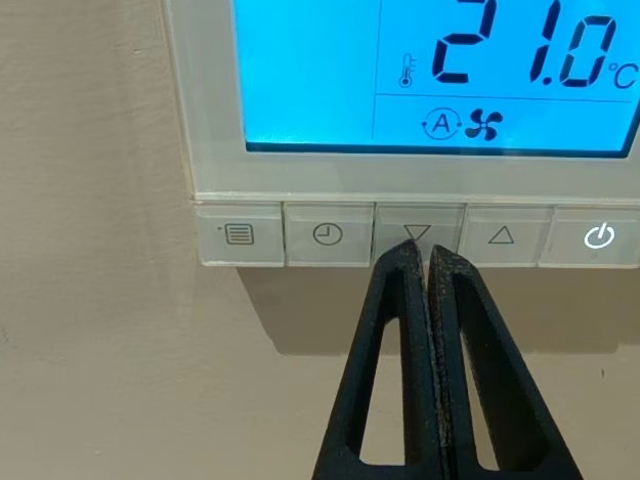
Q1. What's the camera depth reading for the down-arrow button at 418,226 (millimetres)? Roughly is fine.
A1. 122mm

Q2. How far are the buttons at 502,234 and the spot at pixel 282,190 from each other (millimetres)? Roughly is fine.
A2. 41mm

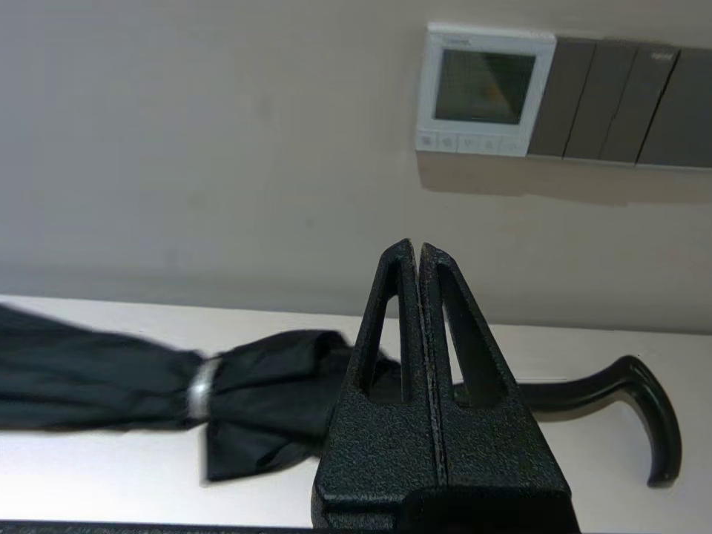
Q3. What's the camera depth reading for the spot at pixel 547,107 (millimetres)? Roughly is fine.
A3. 340mm

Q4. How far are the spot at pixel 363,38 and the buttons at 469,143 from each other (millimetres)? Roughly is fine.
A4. 107mm

